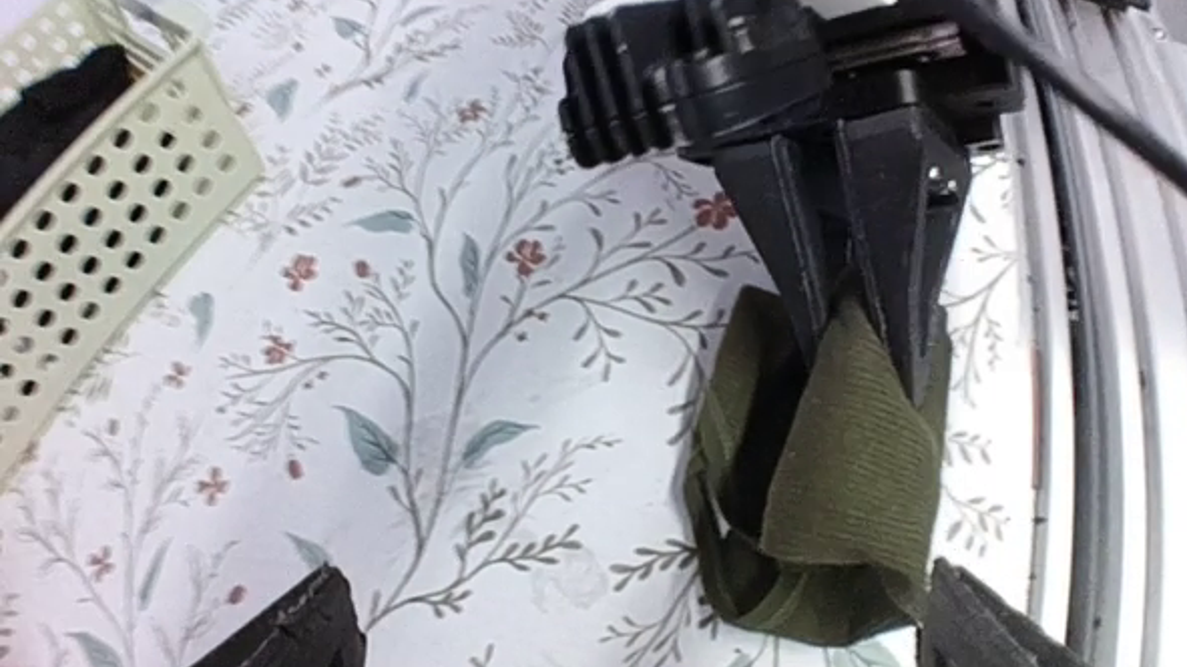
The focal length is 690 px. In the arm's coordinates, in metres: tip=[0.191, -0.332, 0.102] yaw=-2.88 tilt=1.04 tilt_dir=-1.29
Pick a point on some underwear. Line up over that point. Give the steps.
Underwear: at (830, 501)
Going straight down, the gripper lands at: (654, 643)
Offset right in the image ~ 0.042 m
Offset up in the image ~ 0.028 m
Image right, in the arm's axes = (cos(yaw), sin(yaw)) = (cos(-2.88), sin(-2.88)) = (-0.966, -0.259)
Image up, in the arm's axes = (-sin(yaw), cos(yaw)) = (0.259, -0.966)
Move = offset right * image right + offset up * image up = 0.042 * (-0.966, -0.259) + 0.028 * (0.259, -0.966) = (-0.033, -0.038) m
Goal = tip + move = (0.191, -0.332) + (-0.033, -0.038) = (0.158, -0.370) m
Length of the move = sqrt((-0.033)**2 + (-0.038)**2) = 0.050 m
Already lined up (within 0.02 m)? 0.050 >= 0.02, so no
